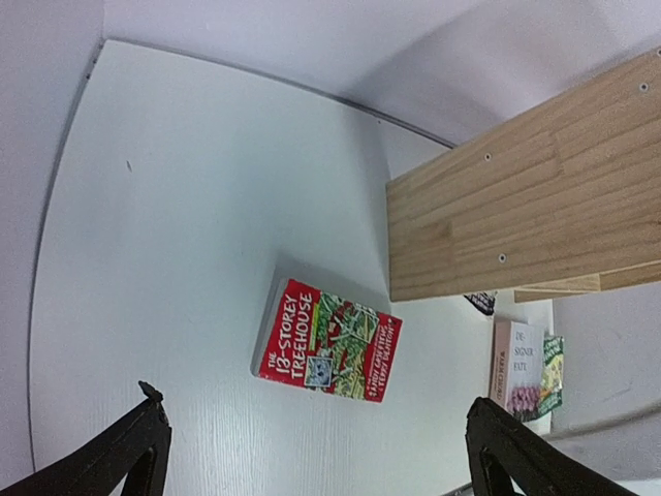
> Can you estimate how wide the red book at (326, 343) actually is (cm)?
12.5
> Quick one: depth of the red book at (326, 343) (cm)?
45.0
